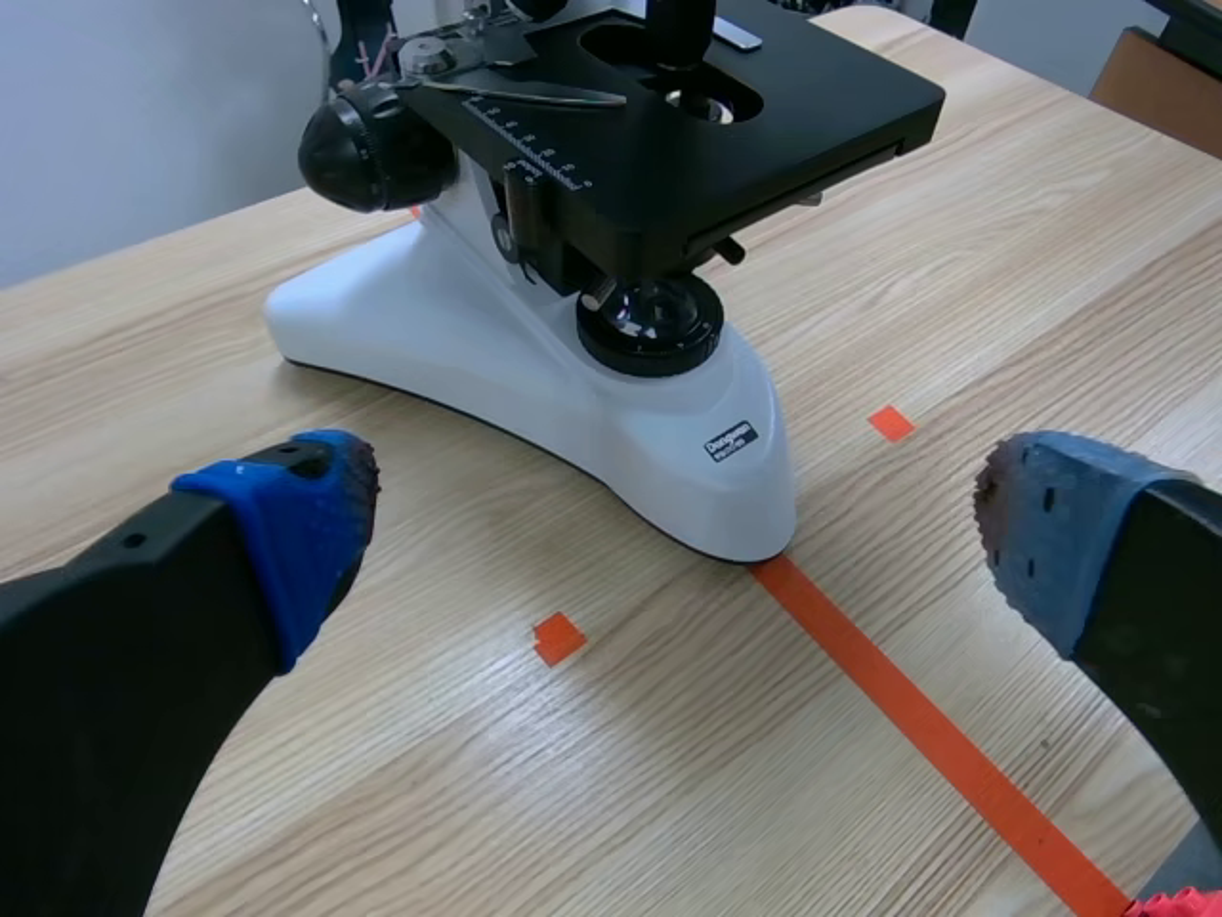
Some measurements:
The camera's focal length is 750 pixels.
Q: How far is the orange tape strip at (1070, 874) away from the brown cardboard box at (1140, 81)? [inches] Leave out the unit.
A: 38.9
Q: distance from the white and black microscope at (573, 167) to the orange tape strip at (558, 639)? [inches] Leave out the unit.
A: 7.6
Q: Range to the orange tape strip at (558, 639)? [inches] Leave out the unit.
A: 12.8
